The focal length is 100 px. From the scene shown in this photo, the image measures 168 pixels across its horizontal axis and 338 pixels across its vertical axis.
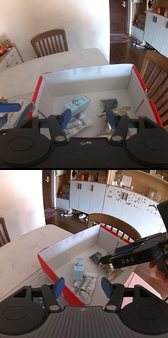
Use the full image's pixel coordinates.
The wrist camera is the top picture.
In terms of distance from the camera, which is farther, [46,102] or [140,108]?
[46,102]

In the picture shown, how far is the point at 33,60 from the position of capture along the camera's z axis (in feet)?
1.850

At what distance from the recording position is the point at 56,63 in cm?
48.9

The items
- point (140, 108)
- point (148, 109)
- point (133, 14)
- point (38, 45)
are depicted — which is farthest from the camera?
point (133, 14)

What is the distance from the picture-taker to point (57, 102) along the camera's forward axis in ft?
1.040

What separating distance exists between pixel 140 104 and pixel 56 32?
3.551 feet

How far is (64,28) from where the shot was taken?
1.000m

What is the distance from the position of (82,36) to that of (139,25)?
1836mm

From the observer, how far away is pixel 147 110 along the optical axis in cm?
17.4

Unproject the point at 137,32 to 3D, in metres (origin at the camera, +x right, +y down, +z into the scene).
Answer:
(1.401, -1.398, 1.999)

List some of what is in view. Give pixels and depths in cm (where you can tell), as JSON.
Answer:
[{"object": "red-edged white cardboard box", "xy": [86, 76], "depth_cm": 27.5}, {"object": "printed clear sachet", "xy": [78, 124]}, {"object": "gold foil pouch", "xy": [115, 112]}, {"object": "light-blue carton", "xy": [77, 105], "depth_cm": 25.5}, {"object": "black packet", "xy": [109, 102], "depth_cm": 26.6}]

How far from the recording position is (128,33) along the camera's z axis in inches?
95.17

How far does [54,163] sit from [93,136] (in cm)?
22.1

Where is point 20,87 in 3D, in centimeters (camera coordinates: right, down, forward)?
(-31.9, 1.4, 40.9)

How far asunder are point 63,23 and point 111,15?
1963 mm

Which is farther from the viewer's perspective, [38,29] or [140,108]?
[38,29]

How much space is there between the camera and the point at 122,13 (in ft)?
6.764

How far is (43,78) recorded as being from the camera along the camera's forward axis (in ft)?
0.881
